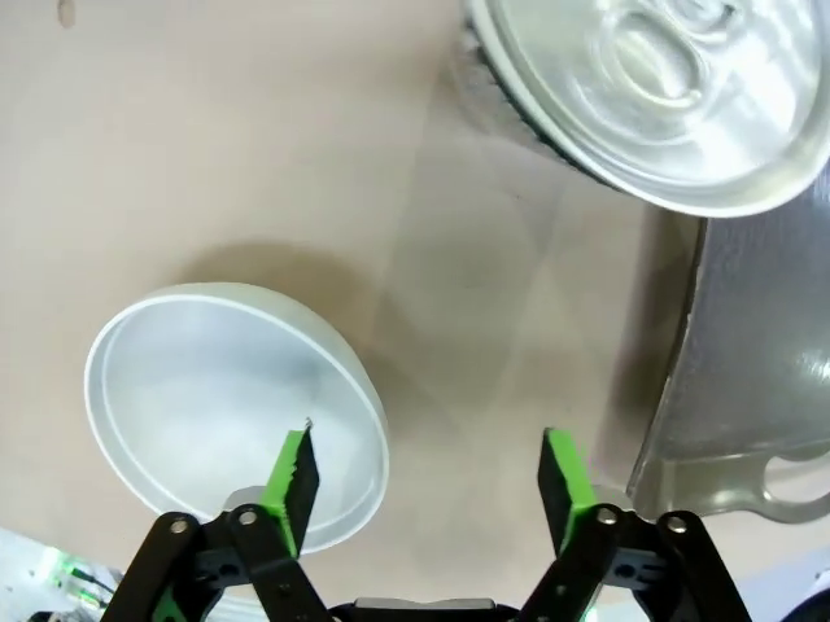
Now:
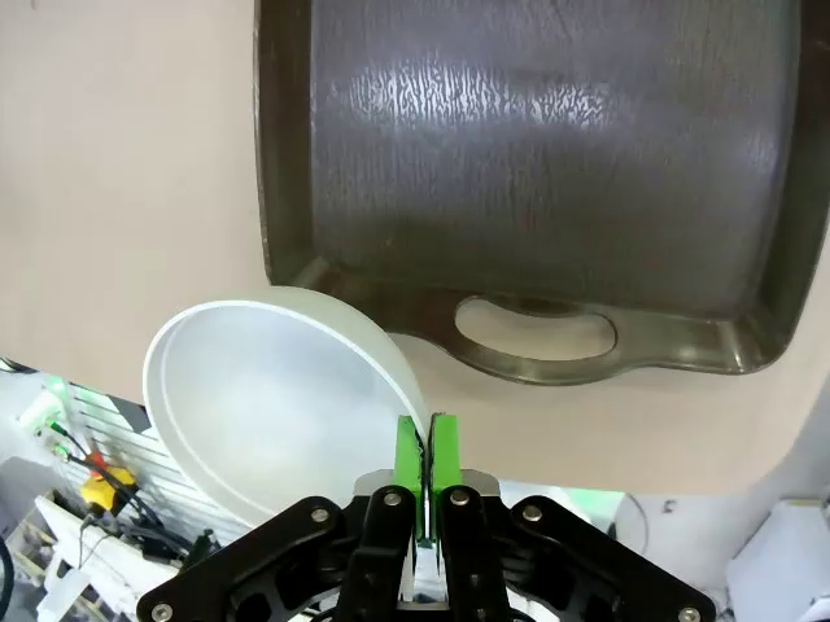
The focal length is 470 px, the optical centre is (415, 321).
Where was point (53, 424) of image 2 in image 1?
[74, 570]
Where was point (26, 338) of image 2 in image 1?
[74, 532]
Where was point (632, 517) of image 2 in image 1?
hidden
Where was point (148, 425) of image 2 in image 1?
hidden
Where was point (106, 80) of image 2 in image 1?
[288, 184]
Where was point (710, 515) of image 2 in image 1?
hidden
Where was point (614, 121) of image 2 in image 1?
out of view
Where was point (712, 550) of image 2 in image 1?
hidden
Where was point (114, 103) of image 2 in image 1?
[310, 229]
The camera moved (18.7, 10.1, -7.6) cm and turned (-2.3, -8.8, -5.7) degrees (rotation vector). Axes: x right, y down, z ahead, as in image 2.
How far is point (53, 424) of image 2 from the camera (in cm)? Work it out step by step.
Match in image 1: (74, 570)
Lens distortion: too large to triangulate
Estimated depth ≈ 60.5 cm
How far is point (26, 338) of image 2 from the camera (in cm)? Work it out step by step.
Match in image 1: (74, 532)
Lens distortion: too large to triangulate
Estimated depth ≈ 37.1 cm
